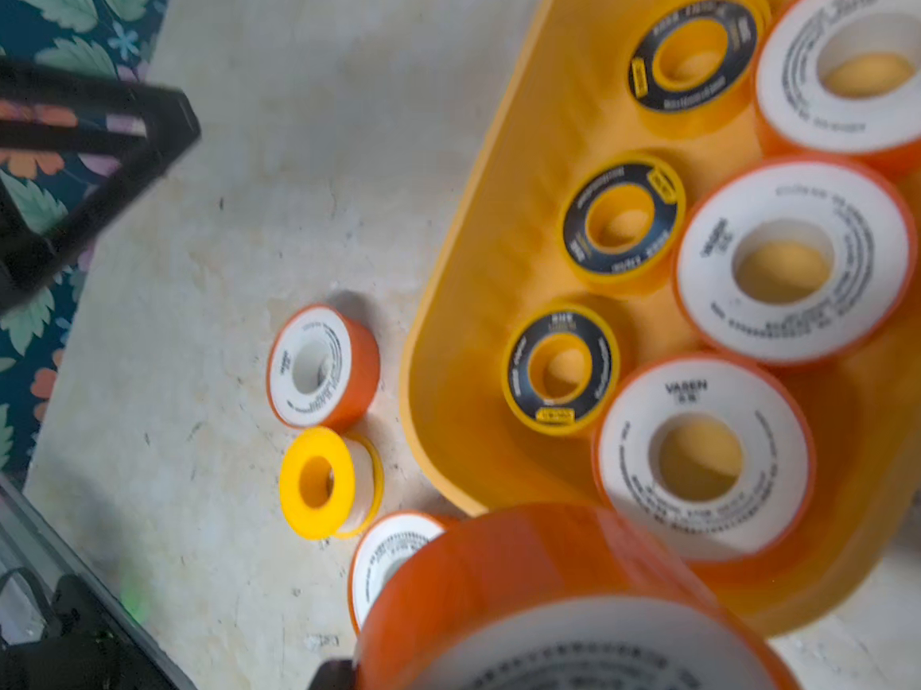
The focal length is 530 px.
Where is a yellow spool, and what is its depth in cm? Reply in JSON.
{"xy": [331, 466], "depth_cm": 29.9}
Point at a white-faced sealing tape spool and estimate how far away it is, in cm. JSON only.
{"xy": [834, 201], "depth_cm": 17.4}
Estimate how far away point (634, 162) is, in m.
0.222
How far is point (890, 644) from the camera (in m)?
0.171
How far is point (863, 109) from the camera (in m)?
0.175
